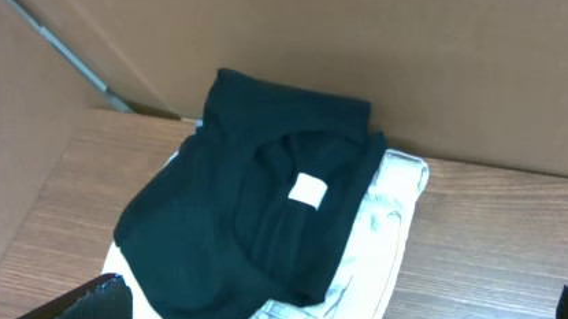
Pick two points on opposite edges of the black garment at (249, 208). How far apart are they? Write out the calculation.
True span ≈ 18.1 cm
Edge pixels: (175, 158), (335, 267)
Apparent span = sqrt((335 - 175)^2 + (267 - 158)^2) = 194 px
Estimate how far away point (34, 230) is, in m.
0.54
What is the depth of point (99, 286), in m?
0.08
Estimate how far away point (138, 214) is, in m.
0.37
